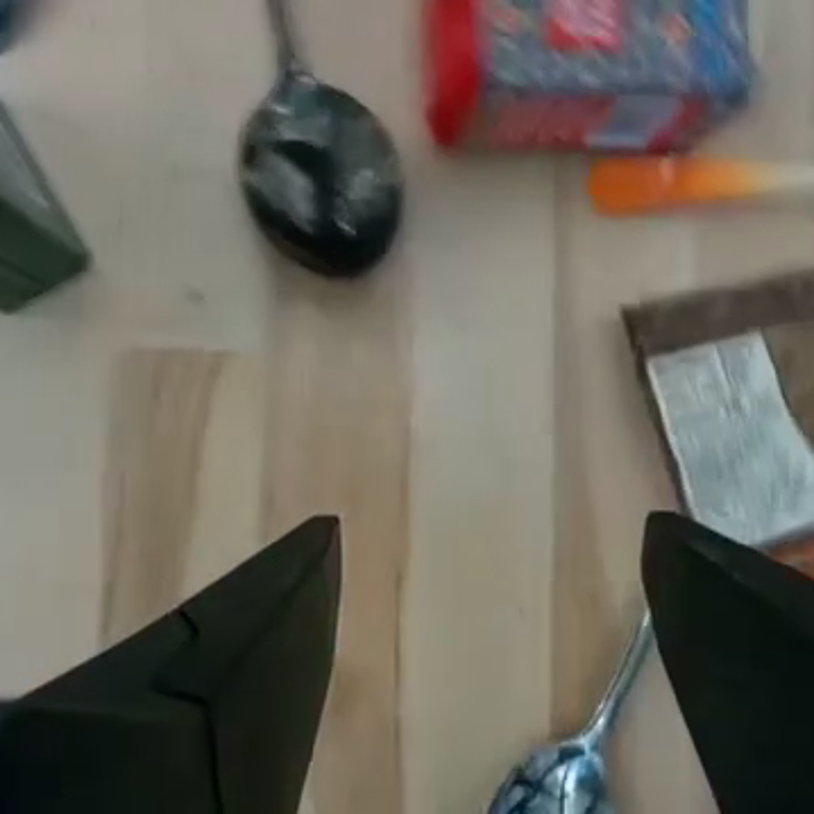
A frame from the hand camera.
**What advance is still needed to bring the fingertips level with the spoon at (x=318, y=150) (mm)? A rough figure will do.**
107 millimetres in the pointing direction.

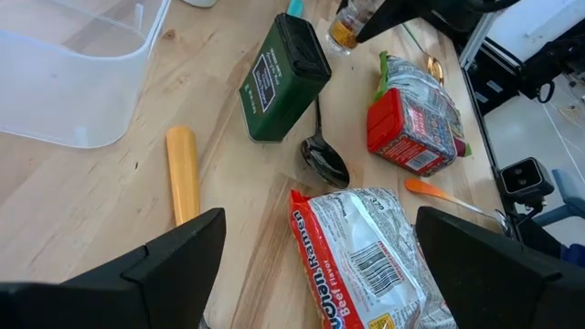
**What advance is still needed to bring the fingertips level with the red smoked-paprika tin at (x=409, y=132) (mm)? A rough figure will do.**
185 millimetres in the pointing direction.

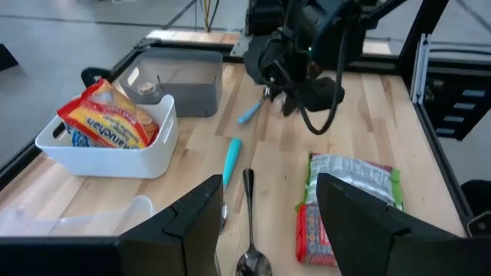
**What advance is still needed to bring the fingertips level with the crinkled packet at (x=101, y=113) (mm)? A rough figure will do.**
286 millimetres in the pointing direction.

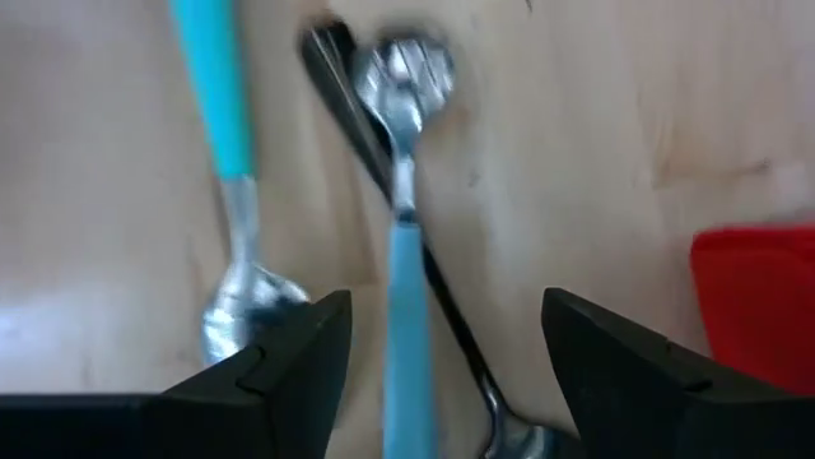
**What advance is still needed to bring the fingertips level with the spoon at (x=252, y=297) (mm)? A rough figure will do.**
9 millimetres in the pointing direction.

